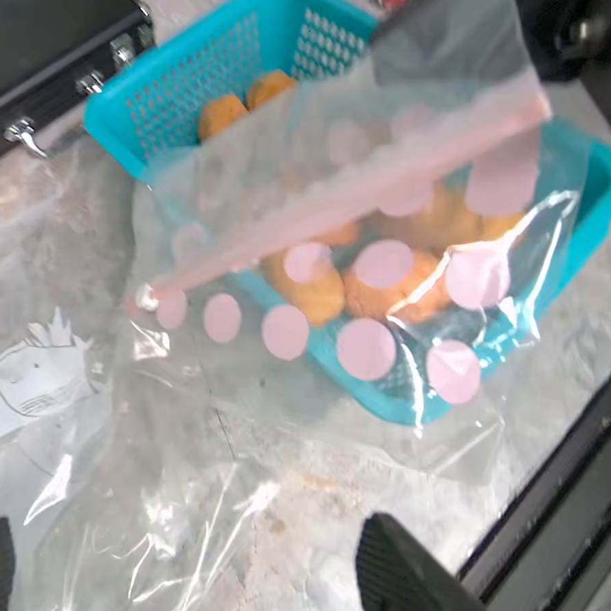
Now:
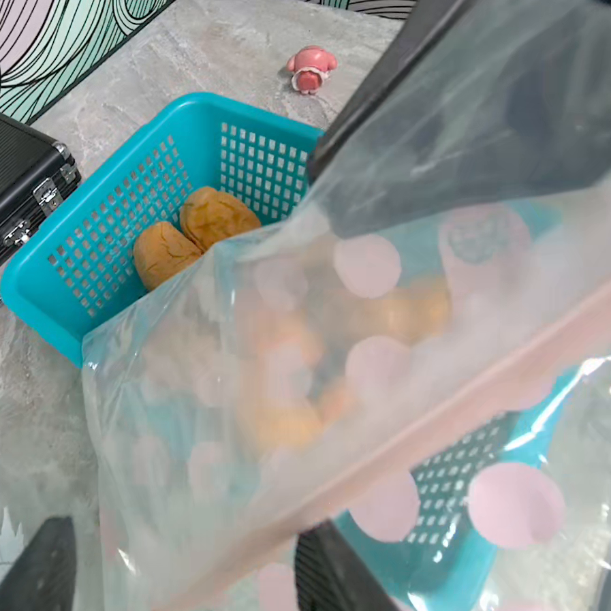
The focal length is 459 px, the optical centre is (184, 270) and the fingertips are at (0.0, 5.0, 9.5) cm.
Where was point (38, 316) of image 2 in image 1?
[113, 142]
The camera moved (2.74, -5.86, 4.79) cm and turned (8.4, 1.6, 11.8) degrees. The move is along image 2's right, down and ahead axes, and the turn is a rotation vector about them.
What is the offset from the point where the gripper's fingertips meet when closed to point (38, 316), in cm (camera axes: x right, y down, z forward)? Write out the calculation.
Same point in image 1: (113, 142)
Lens distortion: small, but non-square pixels can throw off triangulation
Estimated depth ≈ 33.8 cm
Right of the camera ≈ -10.7 cm
Down from the camera ≈ 3.2 cm
From the fingertips = (right, down, depth) - fingertips = (-10.7, 3.2, 33.8) - (0.0, 5.0, 9.5) = (-10.7, -1.8, 24.3) cm
Between the fingers? no
